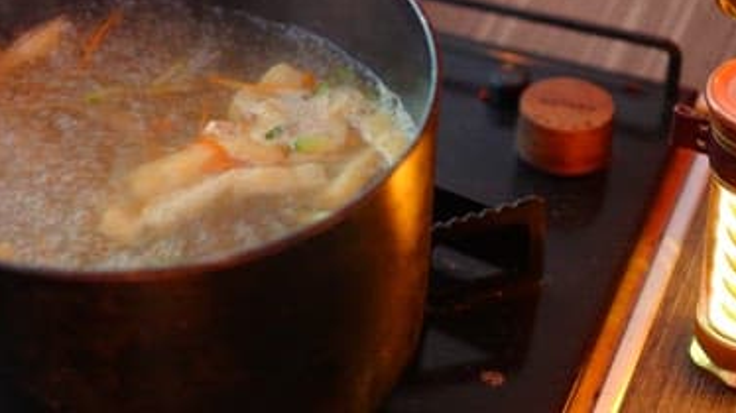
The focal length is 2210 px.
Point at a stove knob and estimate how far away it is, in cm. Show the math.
Pixel: (565, 126)
Edges: (520, 107), (611, 144)
Size in the image = sqrt((611 - 520)^2 + (144 - 107)^2) = 98 px
True size ≈ 3.7 cm
Distance from the camera = focal length * true size / size in the image = 2210 * 3.7 / 98 = 83.4 cm
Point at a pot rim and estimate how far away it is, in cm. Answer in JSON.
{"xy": [154, 270], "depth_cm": 62.9}
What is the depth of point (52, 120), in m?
0.794
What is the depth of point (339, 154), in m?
0.756
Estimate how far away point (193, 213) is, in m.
0.725
